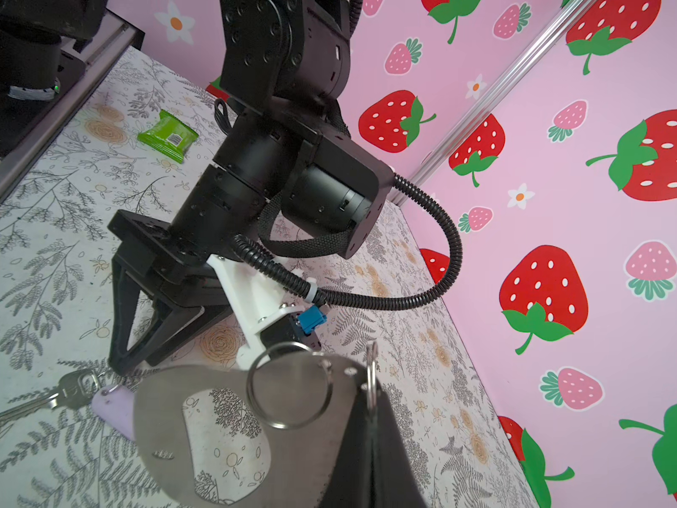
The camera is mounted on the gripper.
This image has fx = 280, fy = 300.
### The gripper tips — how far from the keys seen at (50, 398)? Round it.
24 centimeters

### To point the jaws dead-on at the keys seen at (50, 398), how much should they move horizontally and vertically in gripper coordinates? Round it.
left: 22 centimeters, down: 8 centimeters

